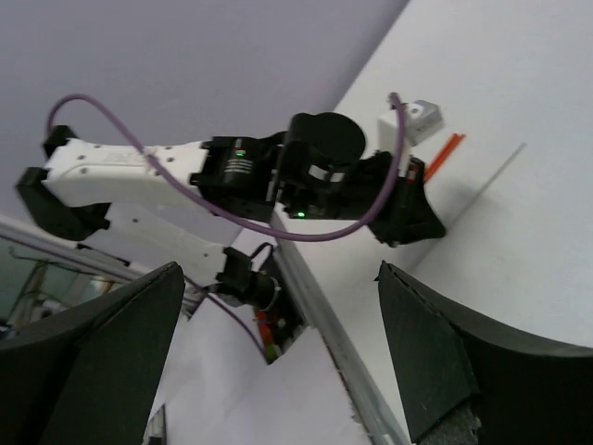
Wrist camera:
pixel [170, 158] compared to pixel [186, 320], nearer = pixel [170, 158]
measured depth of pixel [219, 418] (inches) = 27
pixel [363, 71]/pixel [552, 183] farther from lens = pixel [363, 71]
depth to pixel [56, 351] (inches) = 3
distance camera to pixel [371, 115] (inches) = 28
